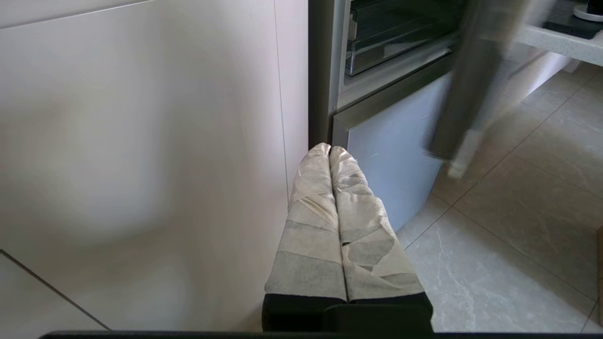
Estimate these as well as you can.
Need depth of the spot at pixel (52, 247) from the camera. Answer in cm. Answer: About 40.6 centimeters
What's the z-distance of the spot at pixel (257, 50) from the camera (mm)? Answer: About 457 millimeters
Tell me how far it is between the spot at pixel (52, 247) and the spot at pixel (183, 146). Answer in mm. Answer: About 215 millimeters
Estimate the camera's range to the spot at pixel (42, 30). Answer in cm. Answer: About 29.1 centimeters
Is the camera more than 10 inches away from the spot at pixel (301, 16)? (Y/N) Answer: Y
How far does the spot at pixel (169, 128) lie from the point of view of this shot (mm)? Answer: About 428 millimeters
